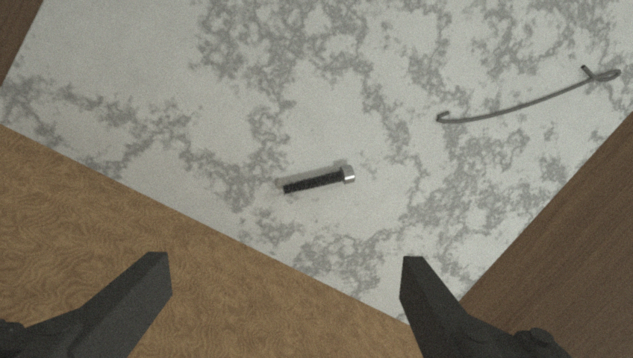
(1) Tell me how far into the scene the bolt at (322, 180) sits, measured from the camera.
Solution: 0.391 metres
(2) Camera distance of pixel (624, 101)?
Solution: 0.470 metres
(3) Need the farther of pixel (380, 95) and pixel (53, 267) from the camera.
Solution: Pixel (380, 95)
